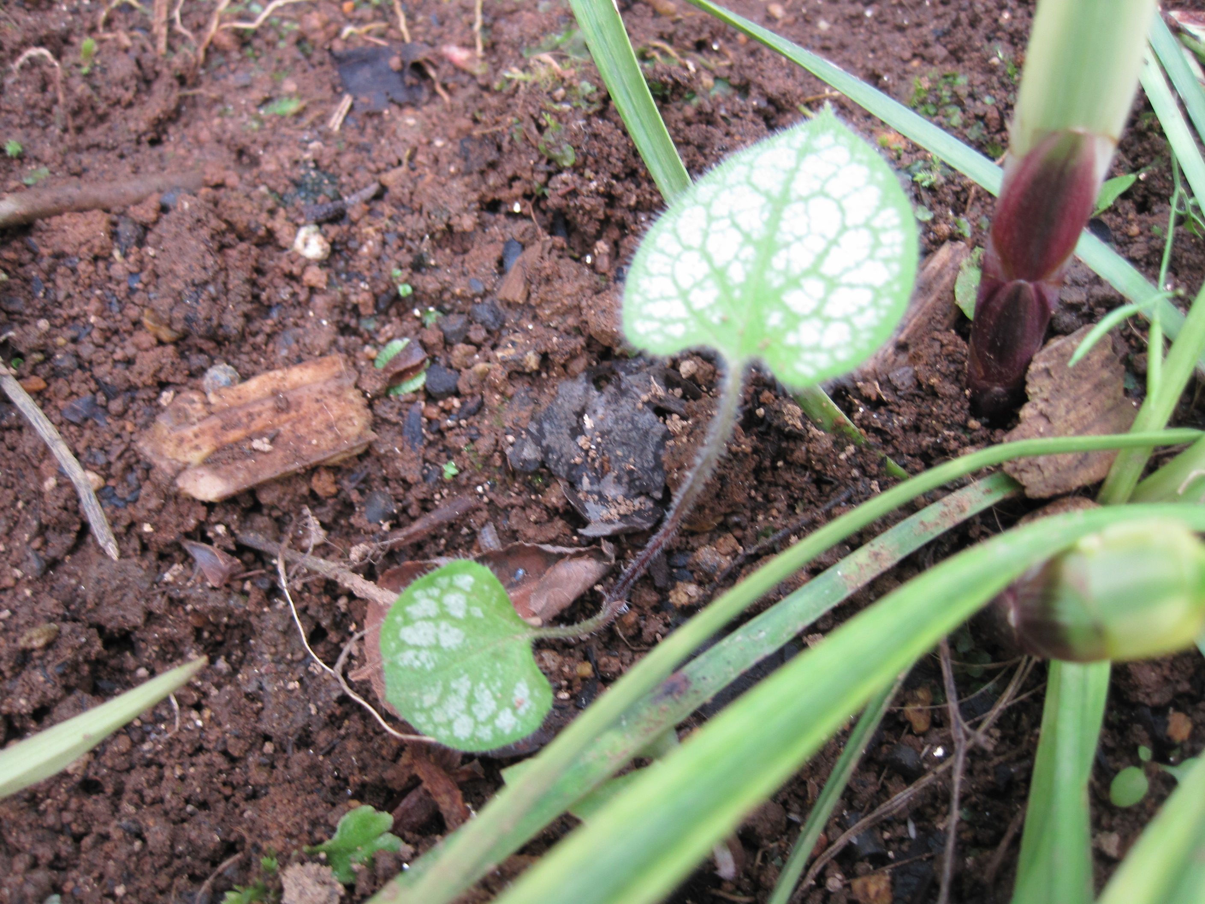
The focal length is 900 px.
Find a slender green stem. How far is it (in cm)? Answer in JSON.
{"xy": [686, 487], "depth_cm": 13.4}
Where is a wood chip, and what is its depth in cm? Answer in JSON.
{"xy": [260, 429], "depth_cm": 15.7}
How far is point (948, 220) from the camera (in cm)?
16.4
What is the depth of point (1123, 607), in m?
0.094
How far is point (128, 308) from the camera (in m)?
0.164
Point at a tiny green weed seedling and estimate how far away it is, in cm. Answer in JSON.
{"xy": [724, 293], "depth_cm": 11.8}
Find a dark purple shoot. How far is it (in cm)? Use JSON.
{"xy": [1029, 262], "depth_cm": 13.0}
